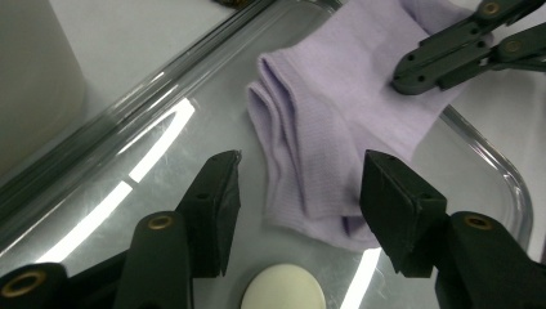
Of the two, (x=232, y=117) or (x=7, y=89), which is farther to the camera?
(x=232, y=117)

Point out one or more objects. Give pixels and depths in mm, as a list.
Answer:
- lilac sock [334,129]: 105 mm
- small white disc [281,290]: 110 mm

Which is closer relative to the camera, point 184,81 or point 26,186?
point 26,186

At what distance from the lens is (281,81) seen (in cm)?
11.1

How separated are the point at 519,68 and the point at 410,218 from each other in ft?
0.380

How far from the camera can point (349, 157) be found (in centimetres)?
10.5

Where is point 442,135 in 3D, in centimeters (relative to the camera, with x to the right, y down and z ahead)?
(10.1, -1.1, 16.6)

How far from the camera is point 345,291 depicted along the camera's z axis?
123mm

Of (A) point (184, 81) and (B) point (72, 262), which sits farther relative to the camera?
(A) point (184, 81)

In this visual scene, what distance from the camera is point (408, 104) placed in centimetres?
15.4

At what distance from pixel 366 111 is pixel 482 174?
0.290 ft

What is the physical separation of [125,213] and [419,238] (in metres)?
0.098

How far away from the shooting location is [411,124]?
0.151 metres

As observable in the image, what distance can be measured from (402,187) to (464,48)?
0.342 feet

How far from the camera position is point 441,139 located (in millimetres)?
165

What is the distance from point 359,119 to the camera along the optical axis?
13.5 centimetres

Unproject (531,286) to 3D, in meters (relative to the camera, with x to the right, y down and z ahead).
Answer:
(0.042, 0.022, 0.046)

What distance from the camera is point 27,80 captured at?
73 mm
